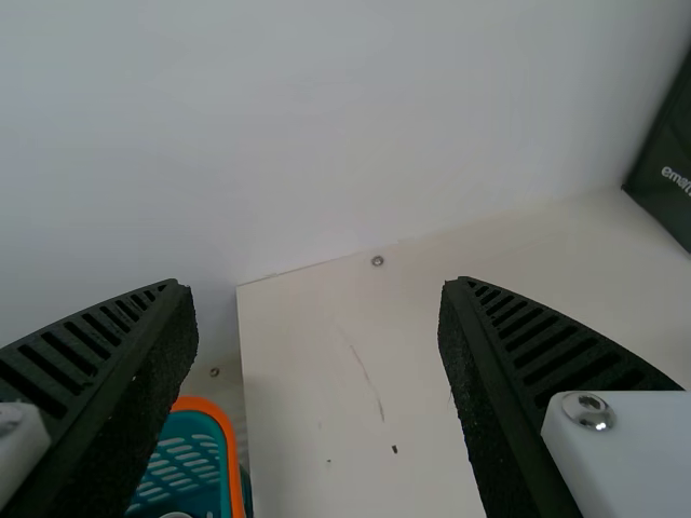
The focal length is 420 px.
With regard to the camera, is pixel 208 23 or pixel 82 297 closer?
pixel 208 23

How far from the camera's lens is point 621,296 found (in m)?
0.42

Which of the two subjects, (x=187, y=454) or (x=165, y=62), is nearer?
(x=165, y=62)

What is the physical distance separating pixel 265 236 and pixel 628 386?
0.41 metres

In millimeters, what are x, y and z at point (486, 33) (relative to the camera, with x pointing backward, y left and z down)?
(-340, -114, -178)

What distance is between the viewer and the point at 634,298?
417 mm

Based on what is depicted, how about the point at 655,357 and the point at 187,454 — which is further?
the point at 187,454

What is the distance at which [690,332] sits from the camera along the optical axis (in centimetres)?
38.8

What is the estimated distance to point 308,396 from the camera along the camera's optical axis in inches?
16.06

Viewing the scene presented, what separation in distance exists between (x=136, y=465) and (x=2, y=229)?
0.41 metres

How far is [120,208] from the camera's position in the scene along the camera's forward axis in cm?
39.0

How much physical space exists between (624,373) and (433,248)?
0.42 m

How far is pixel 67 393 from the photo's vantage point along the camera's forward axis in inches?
2.98

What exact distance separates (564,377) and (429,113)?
1.125ft

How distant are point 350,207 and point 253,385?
0.684ft

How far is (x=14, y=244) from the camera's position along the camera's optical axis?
394 mm

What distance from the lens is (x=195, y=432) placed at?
39.4 centimetres

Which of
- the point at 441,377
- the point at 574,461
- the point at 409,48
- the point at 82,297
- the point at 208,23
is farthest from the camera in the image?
the point at 82,297

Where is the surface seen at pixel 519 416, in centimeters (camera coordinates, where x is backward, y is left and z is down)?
(-7.4, -3.1, 2.9)

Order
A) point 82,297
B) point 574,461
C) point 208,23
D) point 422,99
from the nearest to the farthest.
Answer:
point 574,461
point 208,23
point 422,99
point 82,297

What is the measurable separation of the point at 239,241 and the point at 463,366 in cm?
38.3

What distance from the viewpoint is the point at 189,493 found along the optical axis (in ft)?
1.58

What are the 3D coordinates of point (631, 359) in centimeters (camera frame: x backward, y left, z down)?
(-8.1, -5.6, 2.1)
